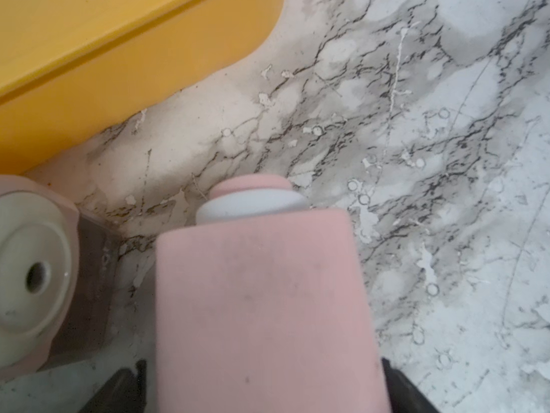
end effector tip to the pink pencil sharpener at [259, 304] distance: 3.4 cm
